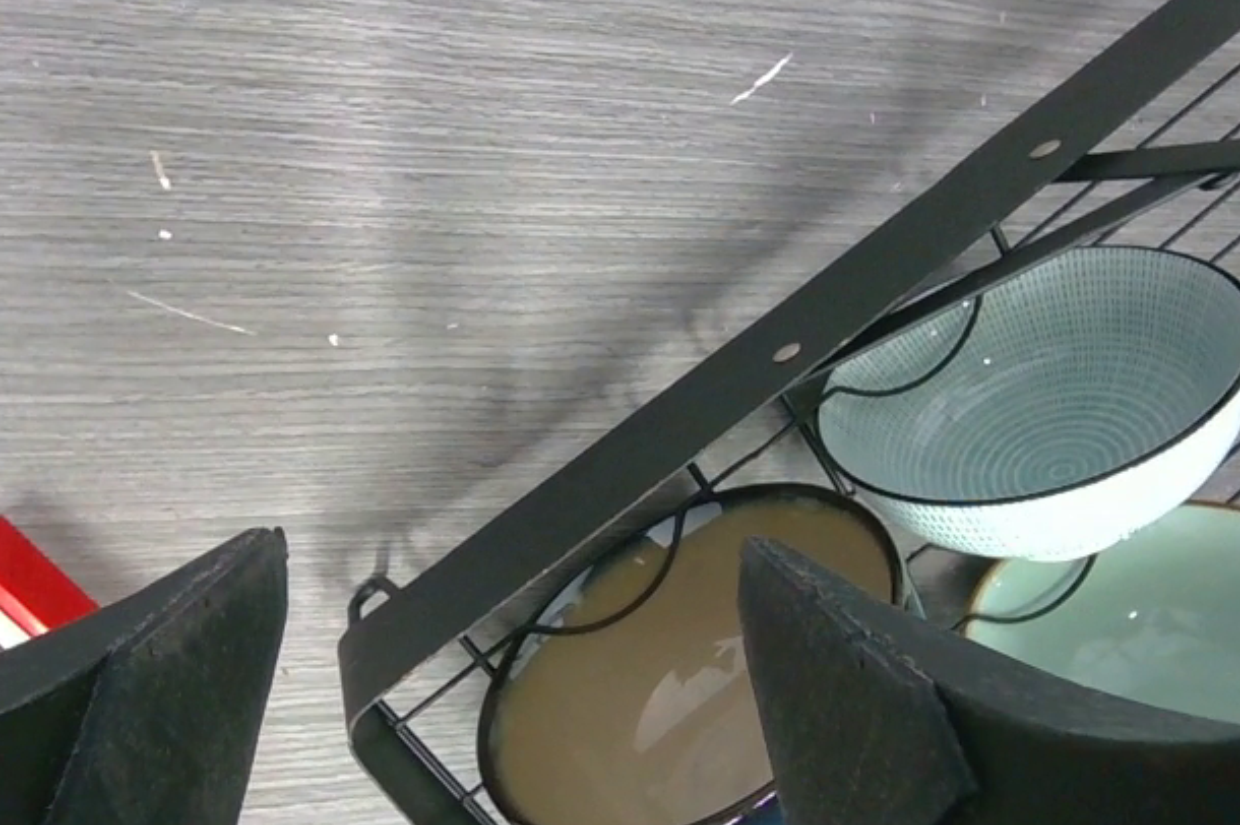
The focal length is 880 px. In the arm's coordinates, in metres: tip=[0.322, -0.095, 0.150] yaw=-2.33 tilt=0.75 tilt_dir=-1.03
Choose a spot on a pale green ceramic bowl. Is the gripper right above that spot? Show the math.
Pale green ceramic bowl: at (1222, 620)
Going straight down, the gripper lands at: (414, 434)
Gap right in the image ≈ 0.254 m
Gap up in the image ≈ -0.060 m
Image right, in the arm's axes = (cos(yaw), sin(yaw)) = (cos(-2.33), sin(-2.33)) = (-0.688, -0.725)
Image up, in the arm's axes = (-sin(yaw), cos(yaw)) = (0.725, -0.688)
Move = gap right × image right + gap up × image up = 0.254 × (-0.688, -0.725) + (-0.060) × (0.725, -0.688) = (-0.218, -0.143) m
New position = tip + move = (0.322, -0.095) + (-0.218, -0.143) = (0.104, -0.238) m
Length of the move = √((-0.218)² + (-0.143)²) = 0.261 m
Lined up (within 0.02 m)? 0.261 ≥ 0.02, so no
